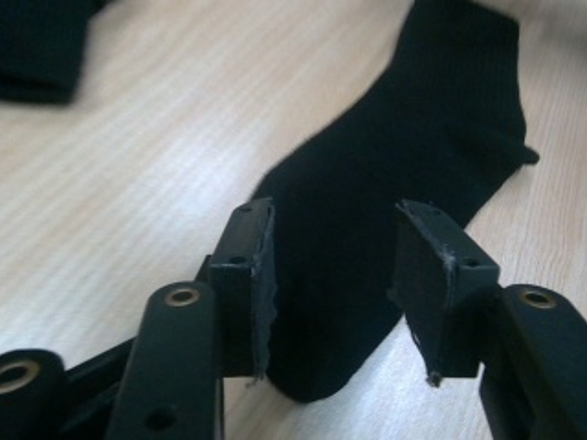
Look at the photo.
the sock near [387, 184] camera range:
0.179 m
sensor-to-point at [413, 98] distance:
0.211 m
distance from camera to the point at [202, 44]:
0.208 m
